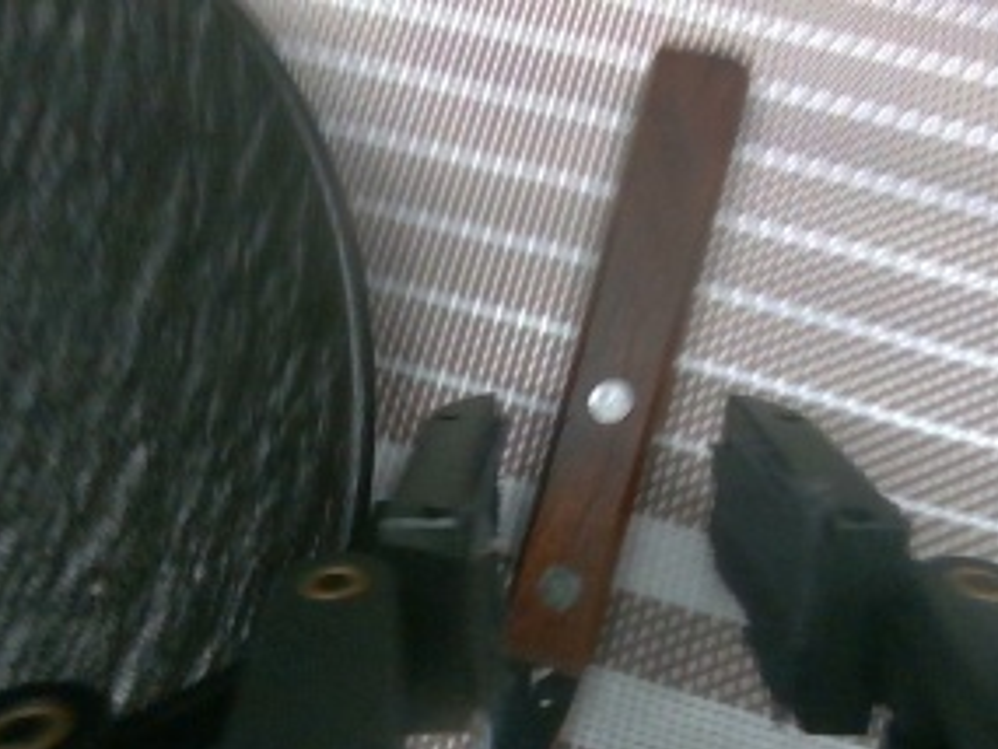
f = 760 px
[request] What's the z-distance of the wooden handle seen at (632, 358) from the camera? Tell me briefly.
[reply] 0.110 m or so.
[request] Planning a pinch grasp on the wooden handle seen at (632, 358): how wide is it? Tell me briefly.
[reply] 0.014 m or so.
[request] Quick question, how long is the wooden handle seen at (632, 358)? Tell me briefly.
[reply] Estimated 0.096 m.
